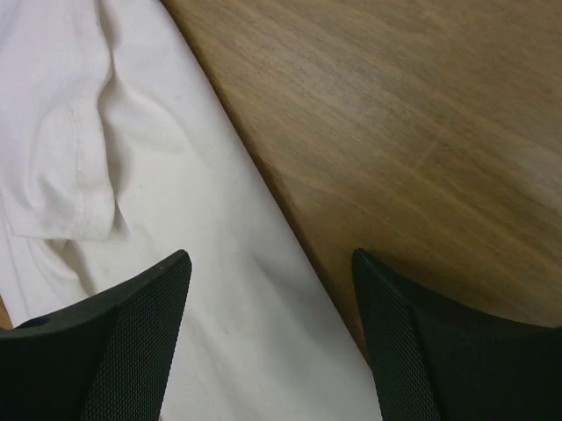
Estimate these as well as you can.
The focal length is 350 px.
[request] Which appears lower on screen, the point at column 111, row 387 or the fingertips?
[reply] the point at column 111, row 387
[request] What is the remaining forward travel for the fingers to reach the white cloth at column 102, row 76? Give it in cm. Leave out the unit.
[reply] 10.2
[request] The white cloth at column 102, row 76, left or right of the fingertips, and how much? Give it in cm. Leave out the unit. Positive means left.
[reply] 9.5
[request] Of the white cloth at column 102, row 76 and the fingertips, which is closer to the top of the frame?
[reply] the white cloth at column 102, row 76
